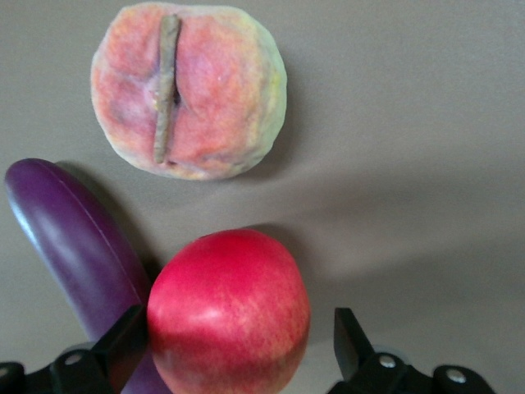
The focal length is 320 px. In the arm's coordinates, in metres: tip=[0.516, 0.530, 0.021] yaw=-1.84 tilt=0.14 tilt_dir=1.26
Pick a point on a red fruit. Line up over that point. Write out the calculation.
Red fruit: at (228, 307)
Going straight down, the gripper lands at: (243, 313)
Offset right in the picture ≈ 0.001 m
Offset up in the picture ≈ 0.022 m
Picture right, in the arm's axes = (cos(yaw), sin(yaw)) = (cos(-1.84), sin(-1.84)) = (-0.266, -0.964)
Picture up, in the arm's axes = (-sin(yaw), cos(yaw)) = (0.964, -0.266)
Move = offset right * picture right + offset up * picture up = 0.001 * (-0.266, -0.964) + 0.022 * (0.964, -0.266) = (0.021, -0.007) m
New position = tip + move = (0.516, 0.530) + (0.021, -0.007) = (0.537, 0.523) m
Length of the move = sqrt(0.021^2 + (-0.007)^2) = 0.022 m
Lined up to begin with (within 0.02 m)? 0.022 >= 0.02, so no
